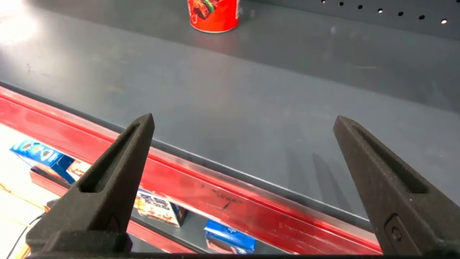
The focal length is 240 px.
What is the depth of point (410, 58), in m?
0.316
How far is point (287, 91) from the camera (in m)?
0.270
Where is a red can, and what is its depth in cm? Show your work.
Position in the image: (214, 14)
Endpoints: (189, 16), (238, 16)
Size in the image = 238 - 189 = 49 px
Real size ~ 7.1 cm
Distance = focal length * real size / size in the image = 240 * 7.1 / 49 = 34.8 cm
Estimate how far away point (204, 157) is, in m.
0.214
